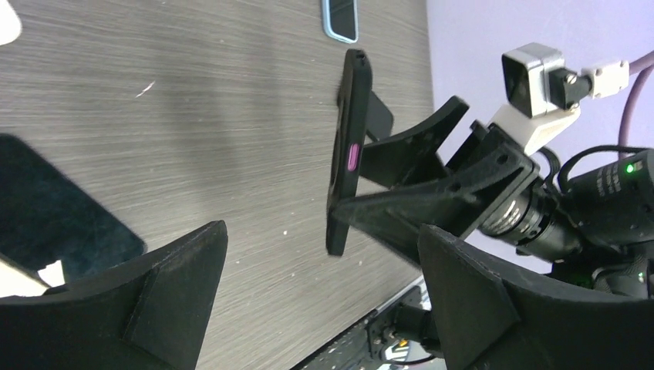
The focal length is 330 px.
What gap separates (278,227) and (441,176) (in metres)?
0.245

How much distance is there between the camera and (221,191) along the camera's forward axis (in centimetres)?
39.0

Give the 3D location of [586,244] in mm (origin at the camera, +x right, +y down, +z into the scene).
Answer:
(208, 47, 264)

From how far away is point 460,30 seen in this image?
78.9 cm

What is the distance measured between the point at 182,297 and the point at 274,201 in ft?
1.139

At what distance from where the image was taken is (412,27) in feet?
2.472

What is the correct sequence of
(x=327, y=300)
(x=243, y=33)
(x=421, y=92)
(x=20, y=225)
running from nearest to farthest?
(x=20, y=225), (x=243, y=33), (x=327, y=300), (x=421, y=92)

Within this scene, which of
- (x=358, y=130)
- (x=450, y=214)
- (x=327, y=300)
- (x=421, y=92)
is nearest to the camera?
(x=358, y=130)

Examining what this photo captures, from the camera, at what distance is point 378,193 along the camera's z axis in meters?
0.229

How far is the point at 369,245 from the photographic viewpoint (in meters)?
0.612

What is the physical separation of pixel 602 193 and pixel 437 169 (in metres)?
0.115

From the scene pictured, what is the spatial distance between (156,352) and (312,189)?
418 mm

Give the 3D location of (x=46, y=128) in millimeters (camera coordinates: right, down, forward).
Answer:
(-231, -47, 271)

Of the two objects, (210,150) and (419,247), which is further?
(210,150)

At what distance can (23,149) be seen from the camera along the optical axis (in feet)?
0.841

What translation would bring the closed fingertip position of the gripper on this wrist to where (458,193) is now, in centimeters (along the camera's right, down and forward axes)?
(8.4, -1.4, 5.6)

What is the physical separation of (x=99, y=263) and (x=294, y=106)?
30.3 cm

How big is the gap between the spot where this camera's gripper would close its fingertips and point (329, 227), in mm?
100

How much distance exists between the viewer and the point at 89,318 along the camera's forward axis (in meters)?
0.063

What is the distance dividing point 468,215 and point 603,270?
0.459ft

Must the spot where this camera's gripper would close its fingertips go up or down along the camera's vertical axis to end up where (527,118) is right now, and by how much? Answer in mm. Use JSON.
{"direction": "up", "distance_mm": 66}

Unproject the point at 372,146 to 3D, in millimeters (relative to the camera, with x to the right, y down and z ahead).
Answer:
(40, -35, 293)

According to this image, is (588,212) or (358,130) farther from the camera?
(588,212)

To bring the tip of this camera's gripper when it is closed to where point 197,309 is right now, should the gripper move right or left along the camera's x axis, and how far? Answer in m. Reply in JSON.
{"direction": "left", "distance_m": 0.041}

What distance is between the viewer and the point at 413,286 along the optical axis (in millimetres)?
734

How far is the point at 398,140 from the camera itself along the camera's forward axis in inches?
11.42

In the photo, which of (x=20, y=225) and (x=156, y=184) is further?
(x=156, y=184)
